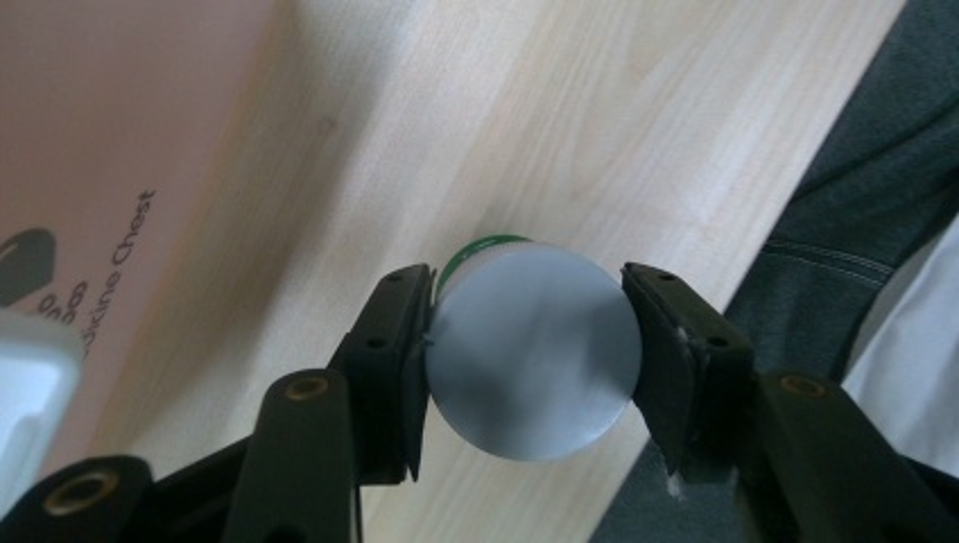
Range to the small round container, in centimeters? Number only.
9.0
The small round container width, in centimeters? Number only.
3.9
